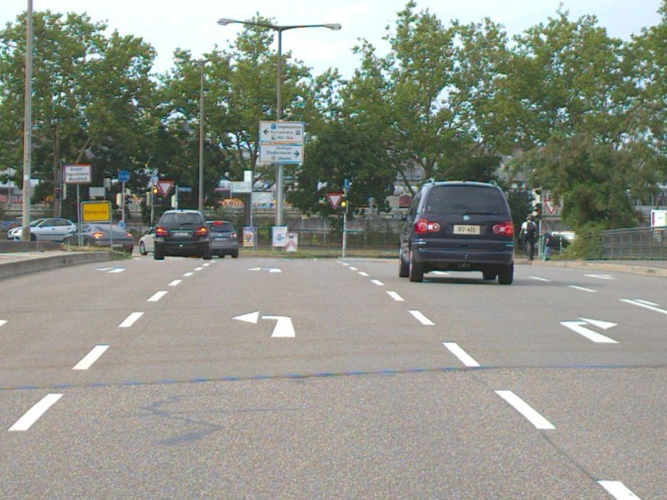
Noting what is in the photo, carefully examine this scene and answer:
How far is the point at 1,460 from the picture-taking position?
13673 millimetres

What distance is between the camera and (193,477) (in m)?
12.9

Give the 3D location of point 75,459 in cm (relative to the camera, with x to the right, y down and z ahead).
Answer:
(-146, 118, 1368)

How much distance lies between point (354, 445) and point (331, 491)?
2253mm

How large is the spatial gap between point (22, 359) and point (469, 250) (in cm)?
1895

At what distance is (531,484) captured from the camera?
41.3ft

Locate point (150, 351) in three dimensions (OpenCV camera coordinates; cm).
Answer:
(-168, 92, 2213)

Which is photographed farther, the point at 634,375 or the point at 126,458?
the point at 634,375

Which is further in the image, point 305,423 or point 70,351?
point 70,351

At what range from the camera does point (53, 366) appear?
2025 centimetres

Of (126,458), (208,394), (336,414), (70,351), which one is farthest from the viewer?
(70,351)

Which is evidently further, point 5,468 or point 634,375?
point 634,375

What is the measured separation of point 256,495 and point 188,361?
8826 mm

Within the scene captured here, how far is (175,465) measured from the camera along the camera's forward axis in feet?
43.9

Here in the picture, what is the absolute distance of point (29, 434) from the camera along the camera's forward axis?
1496cm

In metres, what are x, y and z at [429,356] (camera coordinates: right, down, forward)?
(0.85, 0.94, 21.48)

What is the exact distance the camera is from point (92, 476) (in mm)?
12874

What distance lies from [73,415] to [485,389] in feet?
12.3

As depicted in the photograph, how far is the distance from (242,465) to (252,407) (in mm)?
3444

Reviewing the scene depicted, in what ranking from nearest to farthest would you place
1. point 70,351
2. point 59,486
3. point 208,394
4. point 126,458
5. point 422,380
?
point 59,486 < point 126,458 < point 208,394 < point 422,380 < point 70,351

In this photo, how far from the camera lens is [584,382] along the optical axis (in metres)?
19.3

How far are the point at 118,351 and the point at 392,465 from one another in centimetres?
897

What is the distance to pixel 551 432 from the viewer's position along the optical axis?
15.2m
